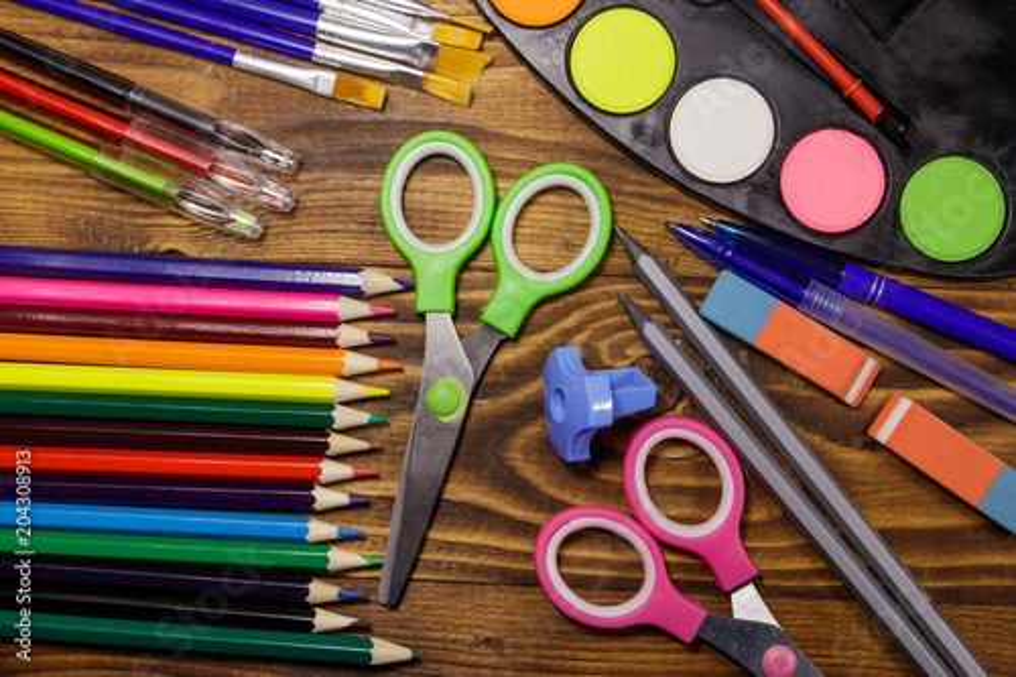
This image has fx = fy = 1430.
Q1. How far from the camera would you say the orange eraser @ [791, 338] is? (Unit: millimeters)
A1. approx. 392 millimeters

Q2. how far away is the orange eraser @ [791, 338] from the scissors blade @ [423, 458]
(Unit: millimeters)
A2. approx. 106 millimeters

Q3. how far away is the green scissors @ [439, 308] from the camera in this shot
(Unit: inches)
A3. approx. 15.4 inches

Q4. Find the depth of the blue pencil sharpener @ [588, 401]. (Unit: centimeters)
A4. approx. 36.8 centimeters

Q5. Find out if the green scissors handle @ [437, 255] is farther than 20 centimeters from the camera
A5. yep

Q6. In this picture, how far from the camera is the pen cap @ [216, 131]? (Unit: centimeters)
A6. approx. 39.9 centimeters

